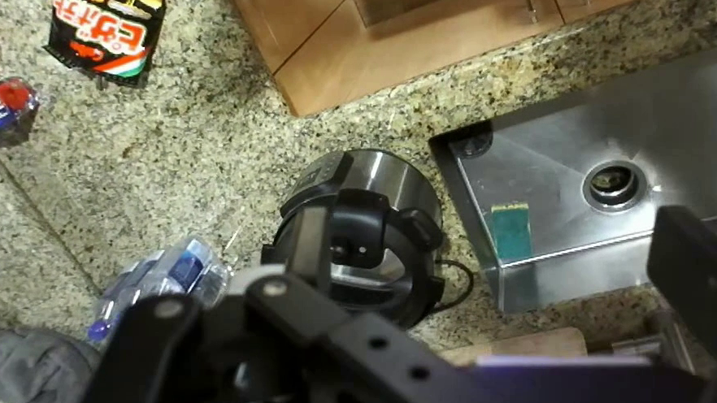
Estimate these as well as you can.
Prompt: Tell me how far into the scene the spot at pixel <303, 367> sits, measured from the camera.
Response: 10.0 cm.

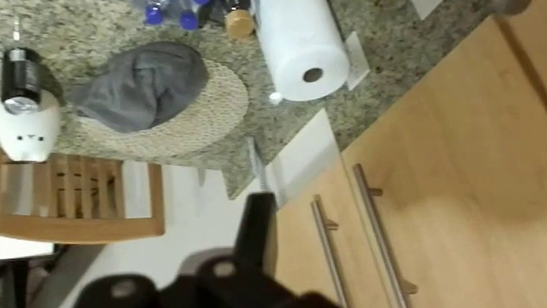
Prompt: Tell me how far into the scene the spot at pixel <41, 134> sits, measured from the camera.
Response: 112.4 cm.

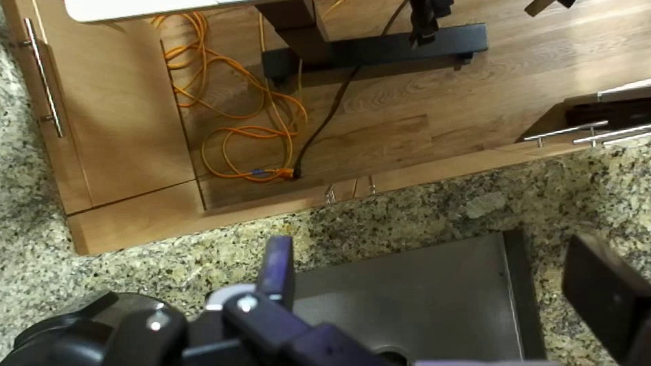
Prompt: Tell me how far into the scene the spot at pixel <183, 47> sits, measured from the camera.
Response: 160.7 cm.

